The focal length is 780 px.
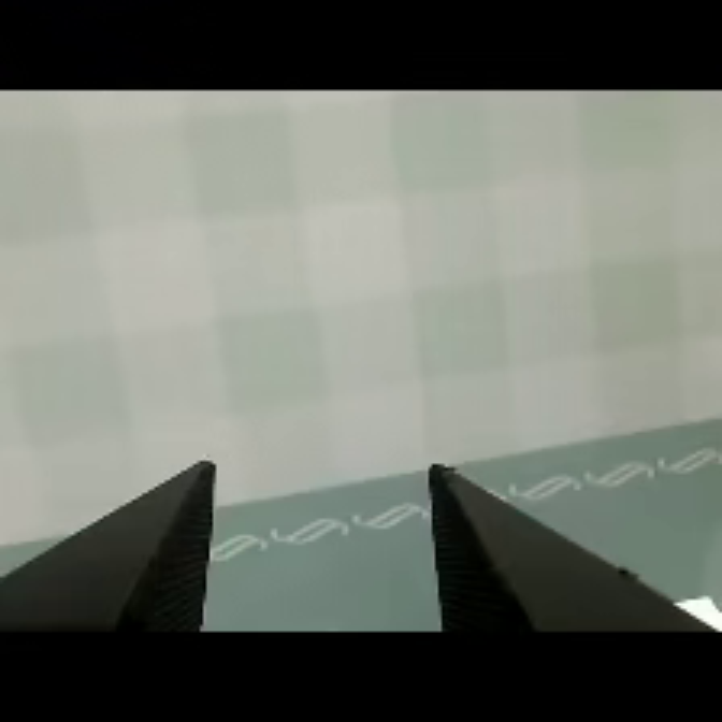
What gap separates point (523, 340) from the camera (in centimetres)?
32.6

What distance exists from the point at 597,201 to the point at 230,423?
0.18 m

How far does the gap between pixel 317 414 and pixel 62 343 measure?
0.10 m

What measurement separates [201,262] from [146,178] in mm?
37

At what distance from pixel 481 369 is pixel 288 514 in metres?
0.10

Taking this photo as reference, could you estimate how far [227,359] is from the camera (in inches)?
12.06

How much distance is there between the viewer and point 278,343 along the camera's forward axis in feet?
1.01

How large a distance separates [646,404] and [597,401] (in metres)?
0.02

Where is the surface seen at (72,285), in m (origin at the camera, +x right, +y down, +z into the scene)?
(-0.100, -0.033, 0.292)

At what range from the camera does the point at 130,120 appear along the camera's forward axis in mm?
286

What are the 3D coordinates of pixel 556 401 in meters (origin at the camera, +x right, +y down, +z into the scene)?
(0.094, 0.012, 0.333)

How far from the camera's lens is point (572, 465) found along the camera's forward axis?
0.34 meters

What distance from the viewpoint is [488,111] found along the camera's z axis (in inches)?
12.10

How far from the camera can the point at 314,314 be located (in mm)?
309

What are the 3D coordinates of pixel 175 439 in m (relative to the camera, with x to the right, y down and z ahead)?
(-0.064, 0.026, 0.308)

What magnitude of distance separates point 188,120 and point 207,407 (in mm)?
110

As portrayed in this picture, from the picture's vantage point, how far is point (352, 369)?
0.32 m

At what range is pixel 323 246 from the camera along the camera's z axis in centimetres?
30.6
